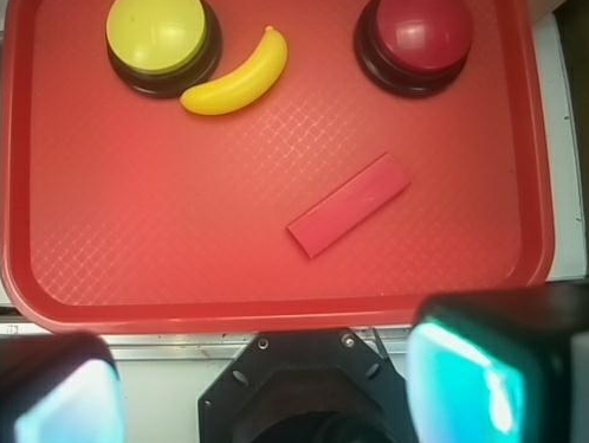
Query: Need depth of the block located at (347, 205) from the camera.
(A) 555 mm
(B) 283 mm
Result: B
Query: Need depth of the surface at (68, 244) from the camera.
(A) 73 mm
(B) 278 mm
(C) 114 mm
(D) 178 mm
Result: B
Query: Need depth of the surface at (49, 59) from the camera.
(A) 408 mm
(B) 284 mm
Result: B
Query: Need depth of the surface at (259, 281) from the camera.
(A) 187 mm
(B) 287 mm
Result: B
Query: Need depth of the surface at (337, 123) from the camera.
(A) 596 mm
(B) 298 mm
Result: B
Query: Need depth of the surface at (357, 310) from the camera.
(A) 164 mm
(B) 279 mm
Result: B
